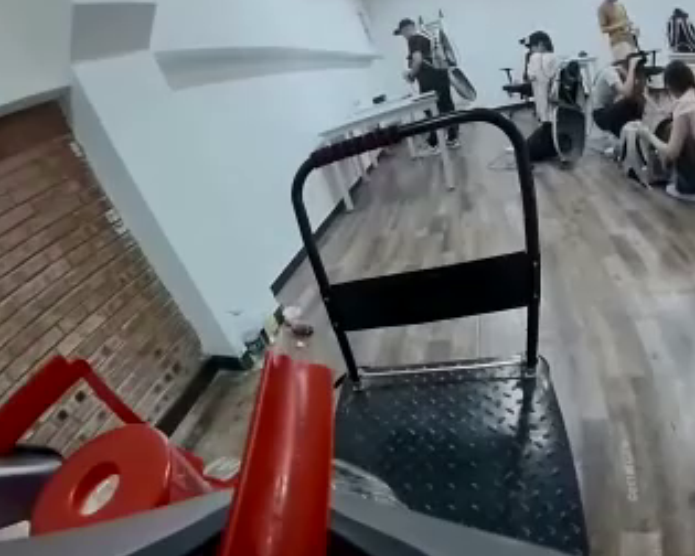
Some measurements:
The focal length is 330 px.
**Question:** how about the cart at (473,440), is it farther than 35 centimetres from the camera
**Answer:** yes

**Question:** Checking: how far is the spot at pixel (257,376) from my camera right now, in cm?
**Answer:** 139.1 centimetres

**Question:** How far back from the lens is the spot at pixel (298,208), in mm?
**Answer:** 742 millimetres

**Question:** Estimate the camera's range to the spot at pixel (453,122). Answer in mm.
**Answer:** 637 millimetres

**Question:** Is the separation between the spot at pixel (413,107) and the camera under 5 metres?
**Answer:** yes

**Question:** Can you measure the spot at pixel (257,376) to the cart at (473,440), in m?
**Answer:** 0.978 metres

